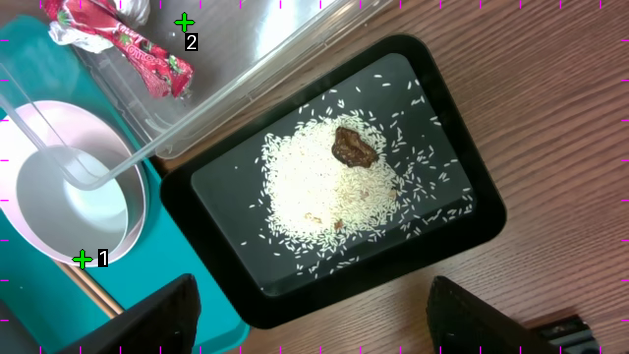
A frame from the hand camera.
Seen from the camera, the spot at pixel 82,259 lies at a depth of 13.4 inches.
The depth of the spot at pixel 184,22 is 11.6 inches.
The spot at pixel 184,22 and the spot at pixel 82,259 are 10.7 inches apart.
